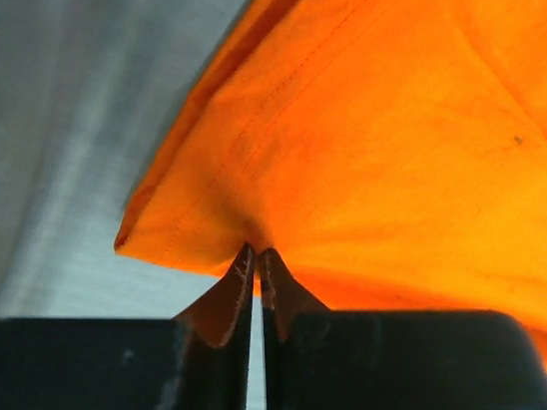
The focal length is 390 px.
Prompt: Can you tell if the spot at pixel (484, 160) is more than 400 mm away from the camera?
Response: no

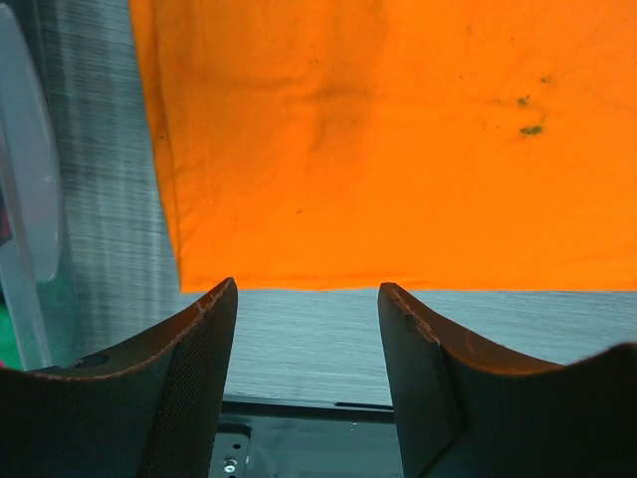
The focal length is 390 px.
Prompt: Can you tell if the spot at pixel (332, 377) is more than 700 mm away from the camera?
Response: no

